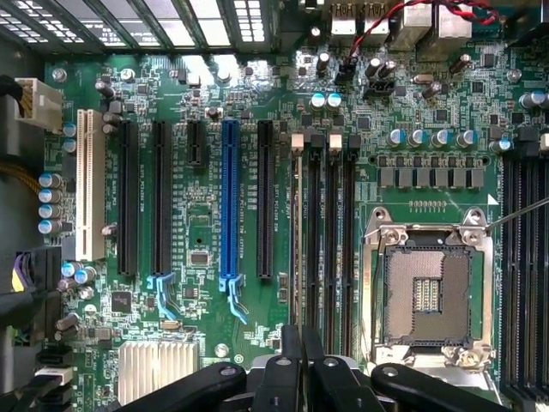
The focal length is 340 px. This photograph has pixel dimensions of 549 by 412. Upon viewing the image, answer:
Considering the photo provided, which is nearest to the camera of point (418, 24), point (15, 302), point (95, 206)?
point (15, 302)

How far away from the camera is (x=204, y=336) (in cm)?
20.4

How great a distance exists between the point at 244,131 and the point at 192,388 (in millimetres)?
150

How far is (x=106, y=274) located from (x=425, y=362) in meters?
0.197

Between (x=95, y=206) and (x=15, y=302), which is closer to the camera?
(x=15, y=302)

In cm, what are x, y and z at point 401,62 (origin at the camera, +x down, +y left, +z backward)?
(-8.8, -7.6, -20.0)

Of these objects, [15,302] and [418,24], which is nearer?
[15,302]

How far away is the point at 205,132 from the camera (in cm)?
20.3

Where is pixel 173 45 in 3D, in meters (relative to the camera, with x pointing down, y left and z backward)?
(-0.096, 0.059, -0.196)

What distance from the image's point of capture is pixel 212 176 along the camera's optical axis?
20.3cm

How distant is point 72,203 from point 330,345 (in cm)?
17.8

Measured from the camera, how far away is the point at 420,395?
0.082 metres

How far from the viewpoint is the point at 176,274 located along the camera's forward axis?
8.03 inches

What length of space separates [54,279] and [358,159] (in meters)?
0.193

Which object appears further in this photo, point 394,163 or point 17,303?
point 394,163

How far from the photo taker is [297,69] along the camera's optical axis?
0.202 meters

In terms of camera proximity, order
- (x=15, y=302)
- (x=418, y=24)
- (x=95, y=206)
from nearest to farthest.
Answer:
(x=15, y=302) → (x=418, y=24) → (x=95, y=206)

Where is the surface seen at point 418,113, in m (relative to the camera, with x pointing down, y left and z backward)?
(-0.057, -0.086, -0.199)

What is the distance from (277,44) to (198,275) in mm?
144

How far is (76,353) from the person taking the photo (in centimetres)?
20.6

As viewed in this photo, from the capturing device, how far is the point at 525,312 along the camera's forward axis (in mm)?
194

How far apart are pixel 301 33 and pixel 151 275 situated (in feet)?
0.551

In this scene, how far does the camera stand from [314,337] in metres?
0.123
